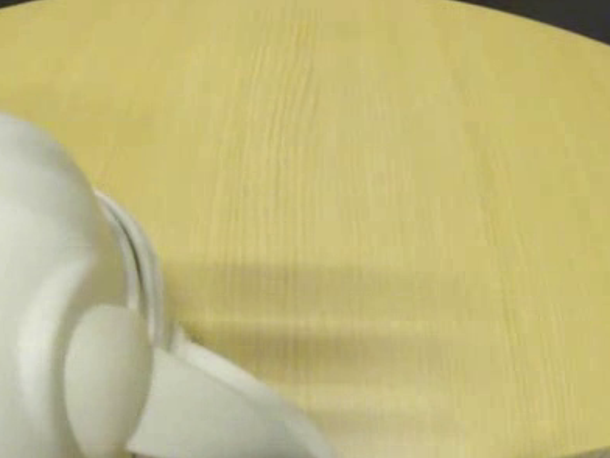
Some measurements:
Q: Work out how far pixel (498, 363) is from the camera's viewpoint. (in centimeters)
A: 22.3 cm
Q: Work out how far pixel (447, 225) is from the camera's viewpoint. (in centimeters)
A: 26.4 cm
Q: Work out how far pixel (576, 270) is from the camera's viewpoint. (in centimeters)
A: 25.7 cm
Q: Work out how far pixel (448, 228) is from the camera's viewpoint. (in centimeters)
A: 26.3 cm
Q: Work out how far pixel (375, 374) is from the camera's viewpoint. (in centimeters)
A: 21.7 cm
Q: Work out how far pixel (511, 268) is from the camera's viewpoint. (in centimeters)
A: 25.3 cm
